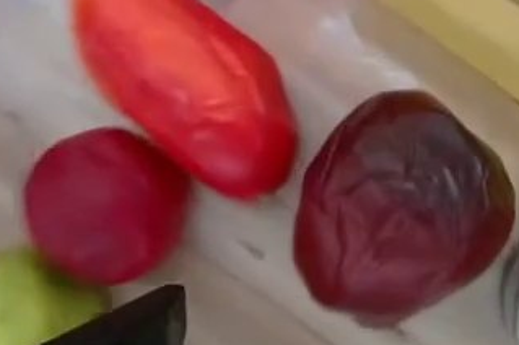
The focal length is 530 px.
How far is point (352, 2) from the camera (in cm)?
23.4
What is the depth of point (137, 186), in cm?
20.8
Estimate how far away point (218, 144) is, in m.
0.20
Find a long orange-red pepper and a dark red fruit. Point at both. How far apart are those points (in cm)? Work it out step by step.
Long orange-red pepper: pixel (186, 67), depth: about 19.3 cm
Dark red fruit: pixel (402, 202), depth: about 17.5 cm
Gap in the image plane: about 9.1 cm
Depth gap = 19.3 - 17.5 = 1.8 cm
Distance = sqrt(gap in the image plane^2 + depth gap^2) = sqrt(9.1^2 + 1.8^2) = 9.3 cm
